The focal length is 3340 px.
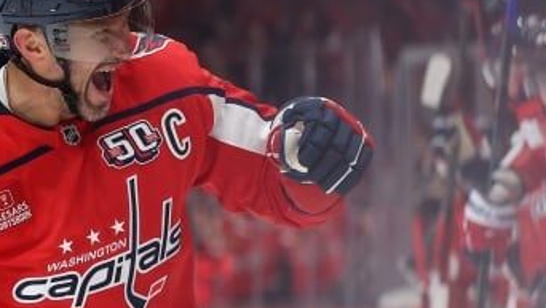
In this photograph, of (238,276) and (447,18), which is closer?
(447,18)

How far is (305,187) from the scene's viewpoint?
16.0ft

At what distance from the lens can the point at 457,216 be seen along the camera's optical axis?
7.72 metres

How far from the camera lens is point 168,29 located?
57.6ft

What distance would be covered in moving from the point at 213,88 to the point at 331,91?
810 centimetres

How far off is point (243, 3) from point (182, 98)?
12800 millimetres

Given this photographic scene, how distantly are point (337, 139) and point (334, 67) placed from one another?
340 inches

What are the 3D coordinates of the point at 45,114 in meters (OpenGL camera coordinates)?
(-0.30, 0.05, -4.45)

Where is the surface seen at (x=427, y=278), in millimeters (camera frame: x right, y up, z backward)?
(425, -343, -9198)

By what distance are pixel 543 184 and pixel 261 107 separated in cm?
103

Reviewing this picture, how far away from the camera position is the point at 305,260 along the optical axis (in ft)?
46.1

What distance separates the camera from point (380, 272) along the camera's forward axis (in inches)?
485

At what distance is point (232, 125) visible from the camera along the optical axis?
491 cm

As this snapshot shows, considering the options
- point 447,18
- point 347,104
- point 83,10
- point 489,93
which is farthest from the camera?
point 347,104

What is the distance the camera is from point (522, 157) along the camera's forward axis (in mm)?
6127

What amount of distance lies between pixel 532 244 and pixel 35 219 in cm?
178

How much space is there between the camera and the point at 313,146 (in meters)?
4.62

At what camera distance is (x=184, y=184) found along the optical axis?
476 cm

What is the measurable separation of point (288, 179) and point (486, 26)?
2184 mm

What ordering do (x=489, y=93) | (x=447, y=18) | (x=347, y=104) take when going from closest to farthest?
(x=489, y=93)
(x=447, y=18)
(x=347, y=104)

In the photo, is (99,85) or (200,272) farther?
(200,272)

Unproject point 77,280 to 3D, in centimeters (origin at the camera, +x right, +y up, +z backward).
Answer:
(-26, -17, -448)

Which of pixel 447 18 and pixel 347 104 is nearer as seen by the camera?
pixel 447 18
